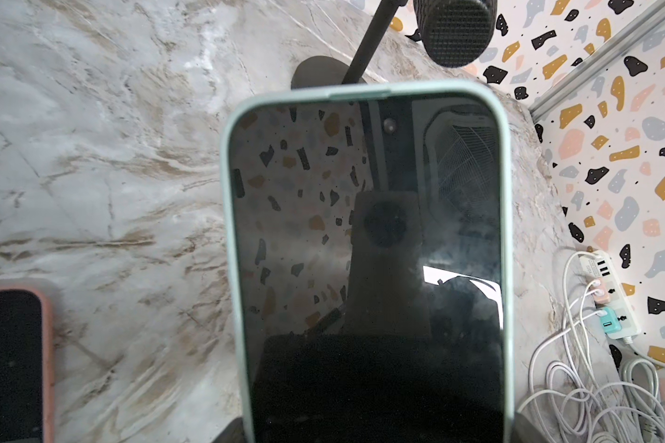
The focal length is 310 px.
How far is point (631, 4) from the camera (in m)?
0.571
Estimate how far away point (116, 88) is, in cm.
24.9
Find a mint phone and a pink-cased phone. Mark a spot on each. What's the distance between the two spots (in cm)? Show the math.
Mint phone: at (366, 187), depth ≈ 7.8 cm
Pink-cased phone: at (14, 286), depth ≈ 18.2 cm
Gap across the image ≈ 21.0 cm
Depth gap = 18.2 - 7.8 = 10.4 cm
Distance = √(gap across the image² + depth gap²) = √(21.0² + 10.4²) = 23.4 cm
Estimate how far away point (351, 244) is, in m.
0.080
